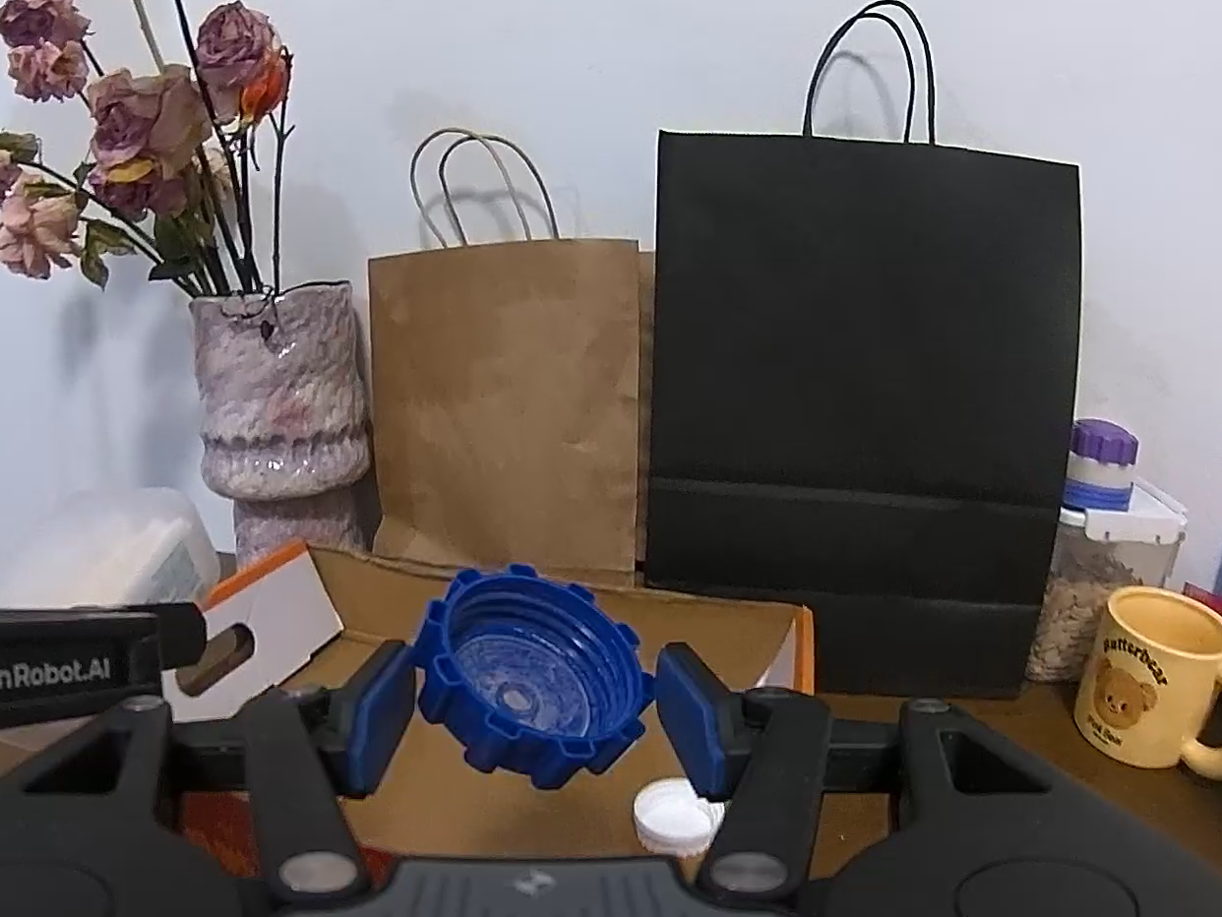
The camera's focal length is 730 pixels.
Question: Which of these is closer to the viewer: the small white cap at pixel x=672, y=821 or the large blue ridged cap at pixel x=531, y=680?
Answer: The large blue ridged cap.

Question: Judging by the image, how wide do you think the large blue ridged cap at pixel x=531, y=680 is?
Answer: 0.047 metres.

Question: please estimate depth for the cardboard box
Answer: 0.331 metres.

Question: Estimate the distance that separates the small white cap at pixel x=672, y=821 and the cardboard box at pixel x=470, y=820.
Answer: 0.099 metres.

